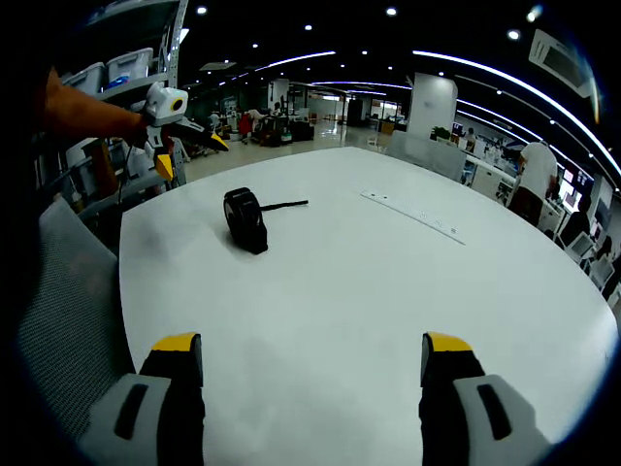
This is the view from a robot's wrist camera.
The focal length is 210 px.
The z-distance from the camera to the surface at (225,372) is 6.5in.
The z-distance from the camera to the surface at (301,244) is 13.5in.
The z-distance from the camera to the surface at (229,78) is 173.9in.
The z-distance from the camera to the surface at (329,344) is 8.0in.
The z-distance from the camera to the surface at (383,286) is 10.8in.
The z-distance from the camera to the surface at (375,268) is 11.9in.
